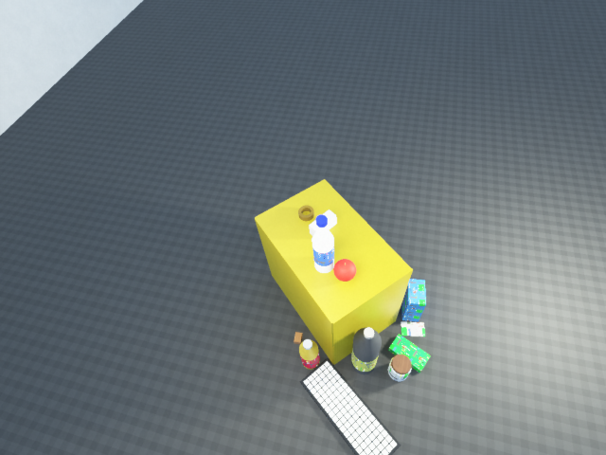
Q: How far is the card at (413, 329) from where the picture was taken (metres)? Digits only.
A: 1.40
Q: Say the depth of the bottle at (323, 245). Measure in metres. Digits only.
A: 0.99
Q: Please estimate how far the card at (413, 329) lies from the bottle at (323, 245). Measure in metres. Digits only.
A: 0.64
Q: Find the depth of the surface at (301, 320). Measure in metres. Digits only.
A: 1.46
Q: Would you say the keyboard at (348, 411) lies more than 0.7m from where the camera is?
A: Yes
